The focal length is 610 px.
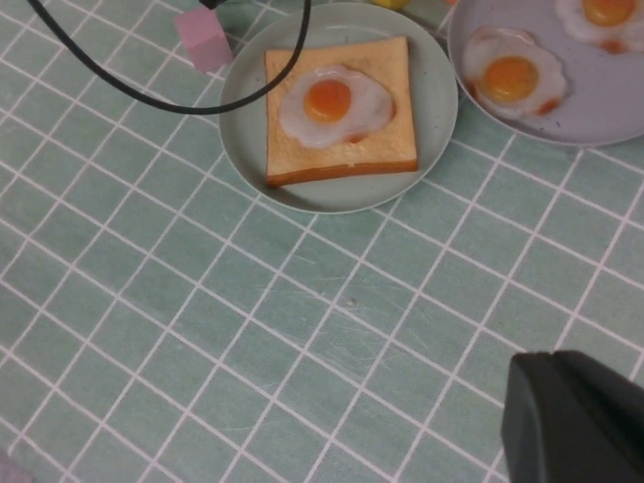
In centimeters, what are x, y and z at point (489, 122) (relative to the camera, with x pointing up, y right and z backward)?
(9.5, 13.4, -49.3)

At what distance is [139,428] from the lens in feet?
1.458

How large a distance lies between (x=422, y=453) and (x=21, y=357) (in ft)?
1.044

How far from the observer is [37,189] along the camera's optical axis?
535 mm

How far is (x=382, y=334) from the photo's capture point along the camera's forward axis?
0.443 metres

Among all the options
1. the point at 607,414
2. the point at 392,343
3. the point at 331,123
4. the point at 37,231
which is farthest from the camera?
the point at 37,231

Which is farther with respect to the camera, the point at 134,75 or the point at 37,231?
the point at 134,75

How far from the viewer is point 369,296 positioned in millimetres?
455

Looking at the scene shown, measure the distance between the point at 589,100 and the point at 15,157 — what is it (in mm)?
492

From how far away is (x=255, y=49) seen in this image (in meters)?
0.531

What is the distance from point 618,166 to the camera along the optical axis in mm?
463

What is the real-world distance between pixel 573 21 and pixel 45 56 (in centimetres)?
48.1

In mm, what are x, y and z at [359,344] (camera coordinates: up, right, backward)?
(-75, 27, -443)

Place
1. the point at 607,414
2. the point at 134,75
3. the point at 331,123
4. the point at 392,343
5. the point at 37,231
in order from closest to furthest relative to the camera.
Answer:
the point at 607,414, the point at 392,343, the point at 331,123, the point at 37,231, the point at 134,75

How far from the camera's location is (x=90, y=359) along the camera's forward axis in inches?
18.50

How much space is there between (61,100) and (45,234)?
0.447 ft

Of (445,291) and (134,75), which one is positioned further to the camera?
(134,75)

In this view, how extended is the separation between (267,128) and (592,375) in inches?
17.54

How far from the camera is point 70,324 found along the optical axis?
48.3 centimetres

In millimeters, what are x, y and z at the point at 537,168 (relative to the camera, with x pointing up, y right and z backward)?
(56, 165, -473)

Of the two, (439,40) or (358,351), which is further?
(439,40)

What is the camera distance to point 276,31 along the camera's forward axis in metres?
0.539

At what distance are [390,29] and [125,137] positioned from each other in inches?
9.93
